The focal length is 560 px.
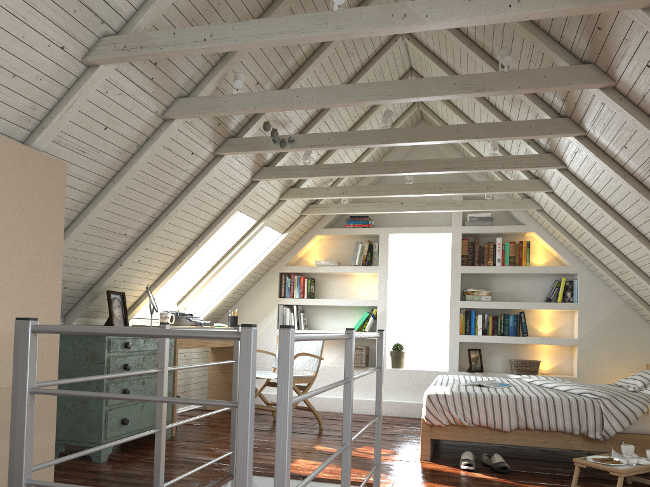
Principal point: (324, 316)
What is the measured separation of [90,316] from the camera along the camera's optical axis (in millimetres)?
3954

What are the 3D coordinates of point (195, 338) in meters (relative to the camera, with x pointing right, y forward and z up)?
(-0.33, 1.40, -0.06)

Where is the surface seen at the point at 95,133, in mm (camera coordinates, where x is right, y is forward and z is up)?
(-1080, 2626, 860)

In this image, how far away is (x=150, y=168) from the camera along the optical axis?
10.2ft

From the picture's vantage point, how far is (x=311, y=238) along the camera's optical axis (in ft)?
18.7

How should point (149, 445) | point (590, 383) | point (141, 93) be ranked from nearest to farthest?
point (141, 93) → point (149, 445) → point (590, 383)

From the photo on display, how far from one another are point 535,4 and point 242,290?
4234 millimetres

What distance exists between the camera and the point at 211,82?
2844mm

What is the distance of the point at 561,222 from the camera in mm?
4554

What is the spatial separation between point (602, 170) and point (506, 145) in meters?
1.09

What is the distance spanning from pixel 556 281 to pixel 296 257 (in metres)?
2.53

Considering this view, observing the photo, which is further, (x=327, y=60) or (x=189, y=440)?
(x=189, y=440)

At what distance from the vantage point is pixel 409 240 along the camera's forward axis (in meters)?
5.64

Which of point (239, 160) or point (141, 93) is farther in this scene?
point (239, 160)

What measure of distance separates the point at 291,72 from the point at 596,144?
5.78 feet

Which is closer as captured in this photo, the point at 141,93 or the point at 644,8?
the point at 644,8

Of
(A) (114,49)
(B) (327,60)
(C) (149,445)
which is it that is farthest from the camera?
(C) (149,445)

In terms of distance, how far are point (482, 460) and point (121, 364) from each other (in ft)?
7.54

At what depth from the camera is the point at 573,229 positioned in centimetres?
443

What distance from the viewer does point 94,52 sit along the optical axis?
7.37ft

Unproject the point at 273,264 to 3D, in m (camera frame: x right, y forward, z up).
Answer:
(-0.53, 5.74, 0.53)

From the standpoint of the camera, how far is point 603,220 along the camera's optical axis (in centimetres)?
374

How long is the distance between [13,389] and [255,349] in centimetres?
77
